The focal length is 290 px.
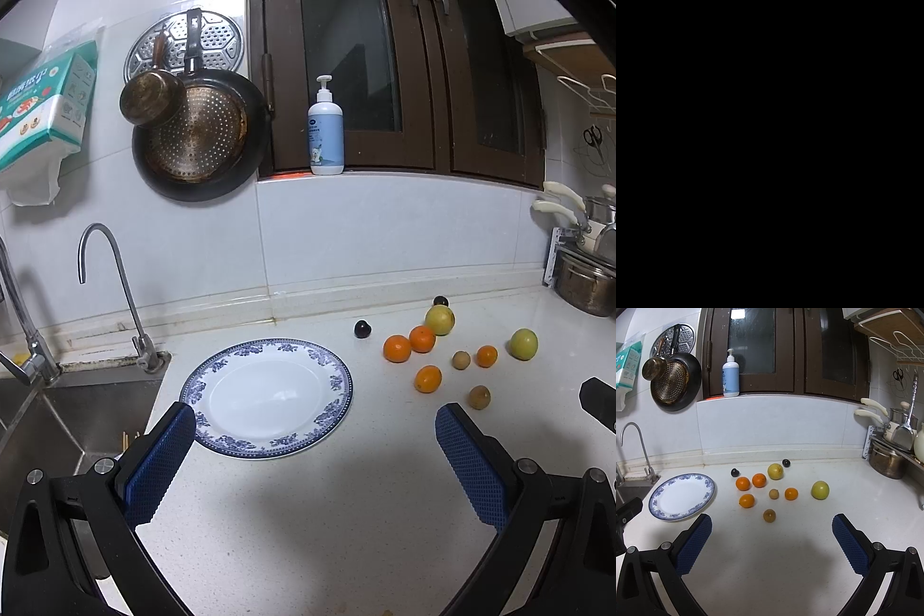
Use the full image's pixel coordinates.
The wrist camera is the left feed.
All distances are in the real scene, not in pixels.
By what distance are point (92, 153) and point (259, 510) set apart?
22.99 inches

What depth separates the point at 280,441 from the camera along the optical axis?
0.28 metres

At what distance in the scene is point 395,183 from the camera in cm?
47.3

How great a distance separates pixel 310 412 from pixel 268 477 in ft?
0.31

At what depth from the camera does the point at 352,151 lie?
1.642 ft

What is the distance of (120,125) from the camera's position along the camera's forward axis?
13.61 inches

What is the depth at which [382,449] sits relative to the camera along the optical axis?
265 mm

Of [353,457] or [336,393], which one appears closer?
[353,457]

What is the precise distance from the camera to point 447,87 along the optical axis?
0.45 metres

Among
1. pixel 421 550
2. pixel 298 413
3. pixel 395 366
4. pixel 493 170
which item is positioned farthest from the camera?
pixel 493 170

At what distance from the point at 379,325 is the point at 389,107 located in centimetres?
44.1

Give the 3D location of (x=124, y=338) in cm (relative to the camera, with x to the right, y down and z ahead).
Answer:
(-36.5, 5.7, 49.4)

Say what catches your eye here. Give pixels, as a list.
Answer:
- steel sink (35, 426)

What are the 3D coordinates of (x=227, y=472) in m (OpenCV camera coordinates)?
(-0.081, 0.163, 0.249)

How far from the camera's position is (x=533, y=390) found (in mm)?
298

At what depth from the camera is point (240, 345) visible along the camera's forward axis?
43.9 centimetres

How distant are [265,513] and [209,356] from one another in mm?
279

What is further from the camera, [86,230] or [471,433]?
[86,230]
